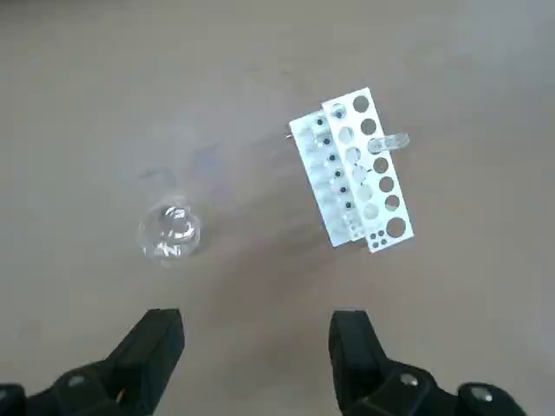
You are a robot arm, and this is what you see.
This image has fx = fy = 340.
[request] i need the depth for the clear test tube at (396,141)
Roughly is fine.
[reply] about 15 inches
